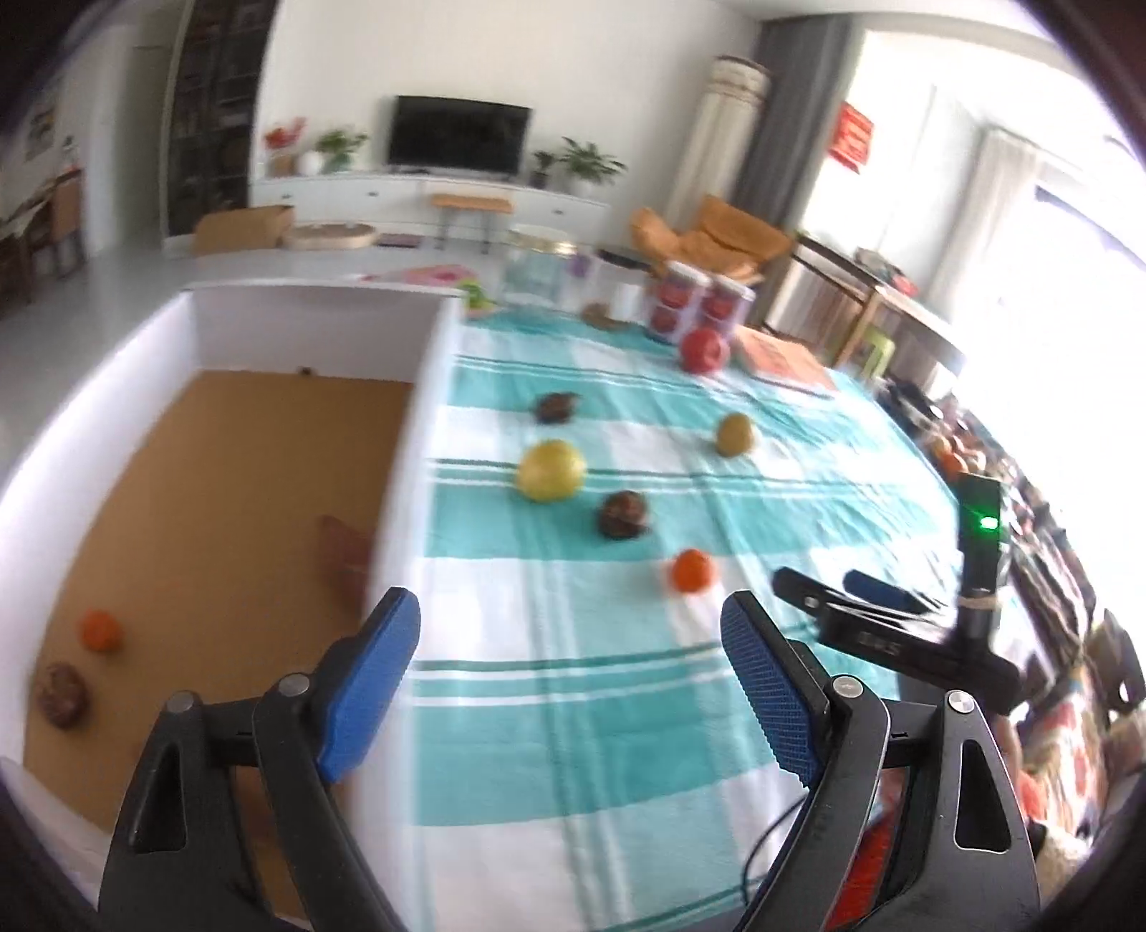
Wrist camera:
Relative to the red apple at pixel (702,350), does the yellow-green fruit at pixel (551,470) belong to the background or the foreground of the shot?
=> the foreground
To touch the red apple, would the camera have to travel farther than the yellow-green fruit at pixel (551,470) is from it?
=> yes
